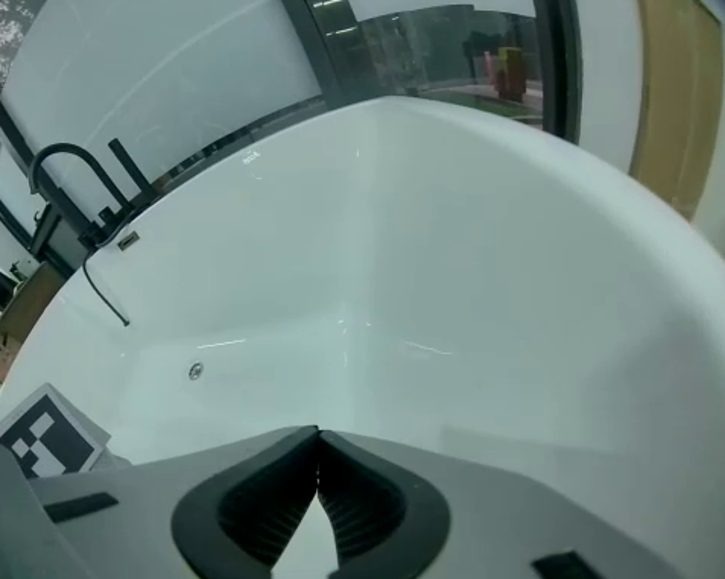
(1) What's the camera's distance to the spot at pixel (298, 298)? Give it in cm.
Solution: 52.8
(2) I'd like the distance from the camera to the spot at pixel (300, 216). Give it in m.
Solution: 0.420
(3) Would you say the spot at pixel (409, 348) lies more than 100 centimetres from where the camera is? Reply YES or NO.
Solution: NO
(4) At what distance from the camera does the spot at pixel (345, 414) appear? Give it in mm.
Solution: 424
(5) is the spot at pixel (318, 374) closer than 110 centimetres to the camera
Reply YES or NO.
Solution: YES
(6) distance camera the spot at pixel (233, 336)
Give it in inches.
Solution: 23.1
